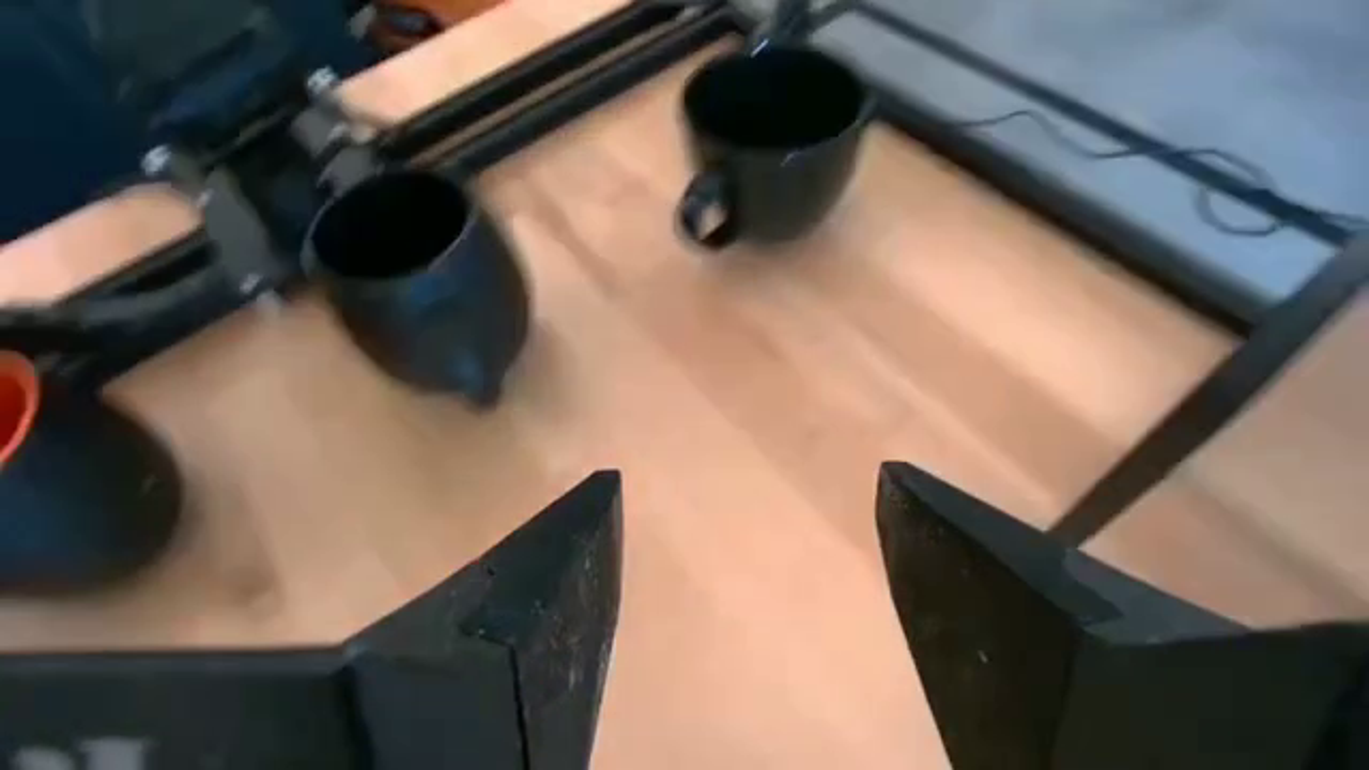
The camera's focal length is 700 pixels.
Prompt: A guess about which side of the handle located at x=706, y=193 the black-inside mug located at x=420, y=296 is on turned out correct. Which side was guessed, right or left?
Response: left

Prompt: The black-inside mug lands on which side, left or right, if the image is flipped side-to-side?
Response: right

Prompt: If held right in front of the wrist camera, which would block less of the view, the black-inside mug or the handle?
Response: the handle

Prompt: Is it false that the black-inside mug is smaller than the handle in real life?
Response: yes

